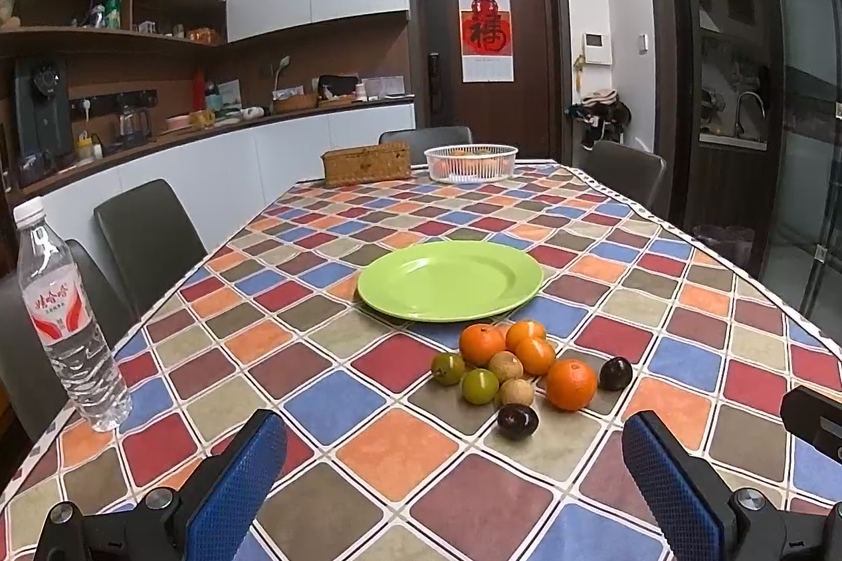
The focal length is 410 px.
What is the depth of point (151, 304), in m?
0.90
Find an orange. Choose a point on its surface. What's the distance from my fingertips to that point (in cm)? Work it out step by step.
Where the fingertips would meet: pixel (454, 403), depth ≈ 13.1 cm
Orange: pixel (571, 380), depth ≈ 29.2 cm
Forward = object depth - fingertip depth = 29.2 - 13.1 = 16.1 cm
Right of the fingertips ≈ 8.8 cm
Down from the fingertips ≈ 2.8 cm
Straight-line distance = √(forward² + right² + down²) = √(16.1² + 8.8² + 2.8²) = 18.6 cm
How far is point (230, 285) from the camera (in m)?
0.56
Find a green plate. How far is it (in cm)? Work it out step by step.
Location: (442, 281)
Edge pixels: (358, 281), (541, 281)
Size in the image = 541 - 358 = 183 px
Real size ≈ 21.7 cm
Distance from the camera = focal length · real size / size in the image = 410 · 21.7 / 183 = 48.6 cm
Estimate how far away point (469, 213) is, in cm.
79.0
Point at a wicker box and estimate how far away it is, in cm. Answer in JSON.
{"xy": [387, 161], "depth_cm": 112.4}
